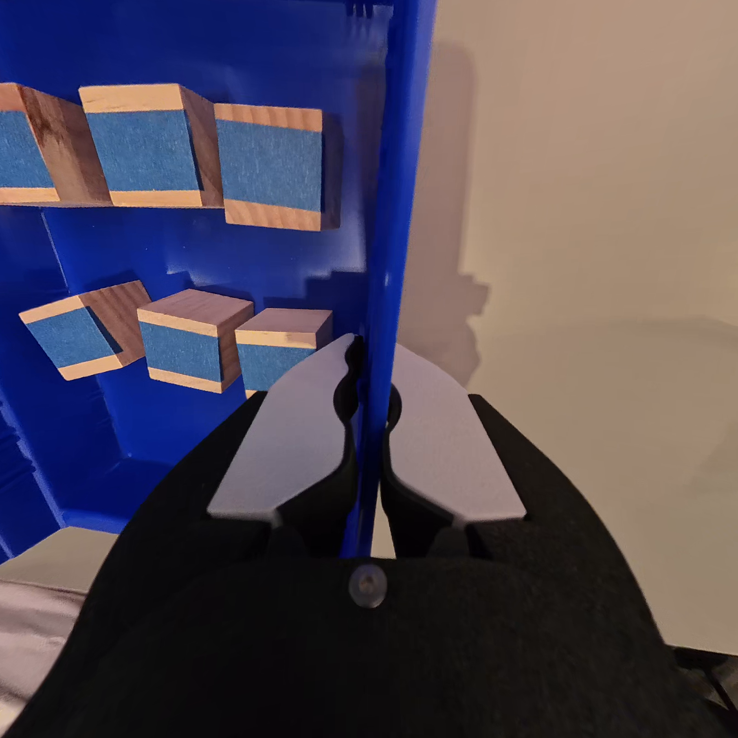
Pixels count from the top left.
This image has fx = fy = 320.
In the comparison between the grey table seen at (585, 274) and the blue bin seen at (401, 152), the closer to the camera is the blue bin.
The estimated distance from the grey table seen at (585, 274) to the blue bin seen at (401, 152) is 5.4in.
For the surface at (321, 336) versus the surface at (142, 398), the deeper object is the surface at (142, 398).
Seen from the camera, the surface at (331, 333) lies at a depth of 6.8in.
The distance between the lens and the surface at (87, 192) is 5.3in.
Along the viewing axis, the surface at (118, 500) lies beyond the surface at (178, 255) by 1.7in.
